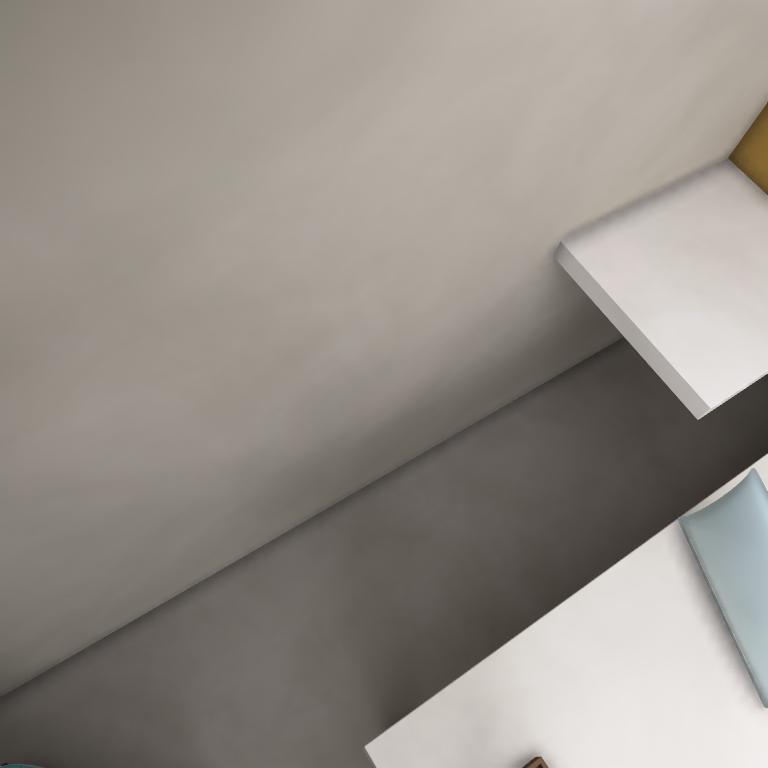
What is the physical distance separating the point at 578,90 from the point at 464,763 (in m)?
1.022

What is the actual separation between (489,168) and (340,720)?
139.8cm

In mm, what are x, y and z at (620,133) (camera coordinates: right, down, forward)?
(396, -420, 1223)

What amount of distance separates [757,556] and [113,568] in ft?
3.932

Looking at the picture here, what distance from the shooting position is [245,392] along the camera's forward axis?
1.200 metres

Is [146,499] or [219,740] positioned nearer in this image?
[146,499]

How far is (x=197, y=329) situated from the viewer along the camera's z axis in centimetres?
97.2

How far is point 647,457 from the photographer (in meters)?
2.270

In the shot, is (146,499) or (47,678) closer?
(146,499)

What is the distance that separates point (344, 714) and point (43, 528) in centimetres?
98.5

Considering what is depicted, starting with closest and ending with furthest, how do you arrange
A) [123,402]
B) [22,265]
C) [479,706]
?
[22,265] → [123,402] → [479,706]

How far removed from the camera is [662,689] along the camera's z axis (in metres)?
1.222

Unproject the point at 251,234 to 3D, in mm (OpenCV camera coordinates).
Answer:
(-159, -179, 875)

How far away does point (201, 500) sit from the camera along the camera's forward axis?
1472mm

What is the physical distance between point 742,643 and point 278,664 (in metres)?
1.111

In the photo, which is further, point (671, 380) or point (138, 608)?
point (138, 608)

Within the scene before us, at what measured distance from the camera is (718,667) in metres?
1.250

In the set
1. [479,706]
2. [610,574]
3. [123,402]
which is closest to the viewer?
[123,402]

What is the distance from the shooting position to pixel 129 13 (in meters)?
0.567

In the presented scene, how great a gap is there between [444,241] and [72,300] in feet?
1.955

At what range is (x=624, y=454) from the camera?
7.433 feet

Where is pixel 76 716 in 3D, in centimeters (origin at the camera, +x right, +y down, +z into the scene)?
(-73.8, 79.8, 175.1)

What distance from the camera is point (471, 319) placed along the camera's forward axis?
1.523 m
